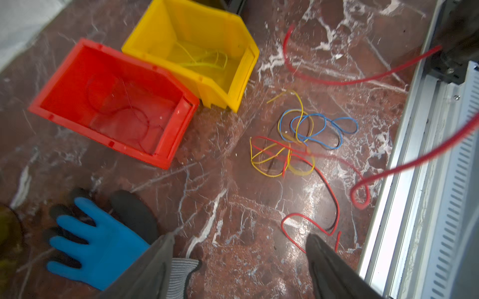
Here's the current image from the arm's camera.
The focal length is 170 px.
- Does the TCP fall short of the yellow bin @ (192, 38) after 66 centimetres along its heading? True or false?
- False
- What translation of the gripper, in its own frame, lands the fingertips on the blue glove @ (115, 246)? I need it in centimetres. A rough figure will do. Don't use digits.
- Left seventeen centimetres, then down twelve centimetres, then forward eight centimetres
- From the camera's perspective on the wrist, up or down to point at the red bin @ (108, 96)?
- Up
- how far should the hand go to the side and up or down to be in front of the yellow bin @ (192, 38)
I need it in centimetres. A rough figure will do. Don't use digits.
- Left nine centimetres, then up twelve centimetres
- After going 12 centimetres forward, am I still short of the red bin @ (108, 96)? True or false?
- True
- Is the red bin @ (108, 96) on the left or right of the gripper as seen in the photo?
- Left
